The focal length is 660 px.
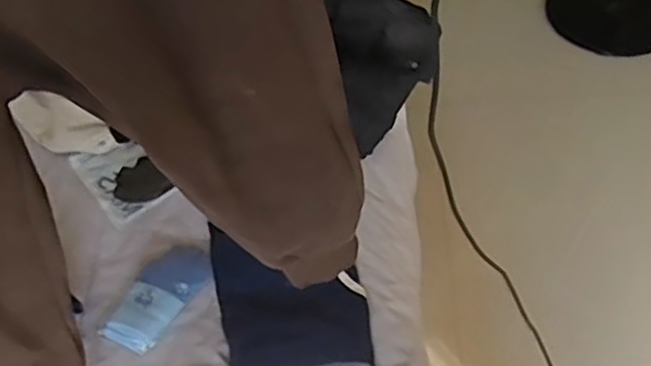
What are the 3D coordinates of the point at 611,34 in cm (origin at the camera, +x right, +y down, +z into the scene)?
(88.7, -46.1, 200.3)

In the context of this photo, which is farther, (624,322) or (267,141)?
(624,322)

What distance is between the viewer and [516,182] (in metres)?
2.001

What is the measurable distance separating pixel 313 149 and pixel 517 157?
167.5cm

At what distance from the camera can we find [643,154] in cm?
186.9

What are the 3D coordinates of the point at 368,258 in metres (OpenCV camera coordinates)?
(0.065, 0.113, 0.986)

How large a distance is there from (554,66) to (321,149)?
5.748 feet

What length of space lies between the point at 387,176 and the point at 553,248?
3.506 feet

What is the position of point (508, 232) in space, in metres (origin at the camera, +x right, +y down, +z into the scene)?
(0.557, 0.151, 1.989)

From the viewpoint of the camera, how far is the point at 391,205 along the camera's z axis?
1.065m

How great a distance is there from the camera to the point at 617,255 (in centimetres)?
188.4

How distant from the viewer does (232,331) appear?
903 millimetres

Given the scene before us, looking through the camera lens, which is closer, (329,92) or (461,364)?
(329,92)

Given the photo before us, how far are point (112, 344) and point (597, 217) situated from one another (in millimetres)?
1473

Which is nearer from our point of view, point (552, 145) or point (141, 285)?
point (141, 285)

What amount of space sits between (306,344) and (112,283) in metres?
0.314

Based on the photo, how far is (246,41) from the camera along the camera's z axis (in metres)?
0.364

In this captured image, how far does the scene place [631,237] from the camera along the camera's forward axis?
187.2 cm

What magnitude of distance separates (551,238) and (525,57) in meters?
0.561

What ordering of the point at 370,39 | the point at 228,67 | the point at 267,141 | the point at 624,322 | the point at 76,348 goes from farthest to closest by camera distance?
the point at 624,322, the point at 370,39, the point at 76,348, the point at 267,141, the point at 228,67

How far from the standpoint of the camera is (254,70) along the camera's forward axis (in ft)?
1.240

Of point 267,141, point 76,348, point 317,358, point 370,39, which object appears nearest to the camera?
point 267,141

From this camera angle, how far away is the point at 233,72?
1.229ft
